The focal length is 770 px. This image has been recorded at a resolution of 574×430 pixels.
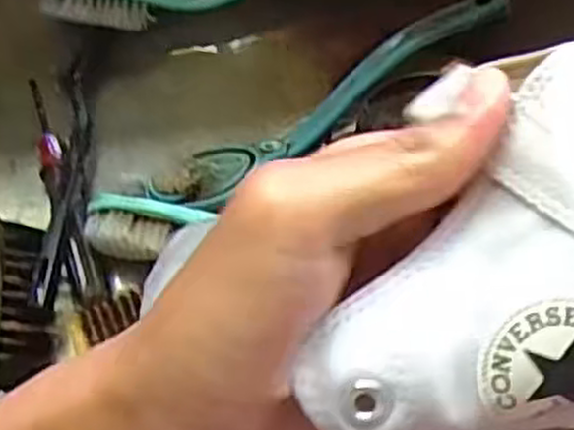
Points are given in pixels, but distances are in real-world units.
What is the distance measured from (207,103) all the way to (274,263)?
0.283m

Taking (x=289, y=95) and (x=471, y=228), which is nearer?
(x=471, y=228)

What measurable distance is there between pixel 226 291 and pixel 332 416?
4.0 centimetres

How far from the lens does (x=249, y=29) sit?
0.454 meters

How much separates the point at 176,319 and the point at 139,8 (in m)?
0.311

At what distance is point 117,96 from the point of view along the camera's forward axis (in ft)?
1.429

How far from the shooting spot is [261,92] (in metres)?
0.444

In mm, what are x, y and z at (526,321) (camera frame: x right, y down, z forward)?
(53, 24, 168)

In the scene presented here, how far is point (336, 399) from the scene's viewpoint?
181mm

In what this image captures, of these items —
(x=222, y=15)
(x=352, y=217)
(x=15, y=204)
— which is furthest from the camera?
(x=222, y=15)

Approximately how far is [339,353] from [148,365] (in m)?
0.043

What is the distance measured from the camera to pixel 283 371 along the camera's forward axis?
18.0 cm

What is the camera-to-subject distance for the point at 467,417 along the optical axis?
0.176m

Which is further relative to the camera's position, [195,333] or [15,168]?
[15,168]

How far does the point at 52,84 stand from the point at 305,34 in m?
0.146

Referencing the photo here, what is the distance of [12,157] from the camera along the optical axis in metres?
0.432

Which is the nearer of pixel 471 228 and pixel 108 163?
pixel 471 228

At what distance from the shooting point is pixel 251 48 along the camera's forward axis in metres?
0.452

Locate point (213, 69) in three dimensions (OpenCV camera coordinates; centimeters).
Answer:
(-4.2, -8.4, 44.9)

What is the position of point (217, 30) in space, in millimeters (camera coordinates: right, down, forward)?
(-40, -108, 455)

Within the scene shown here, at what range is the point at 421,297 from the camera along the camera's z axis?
0.593 ft

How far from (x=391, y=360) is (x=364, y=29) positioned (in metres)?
0.312

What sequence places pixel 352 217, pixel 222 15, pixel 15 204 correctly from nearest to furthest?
pixel 352 217
pixel 15 204
pixel 222 15
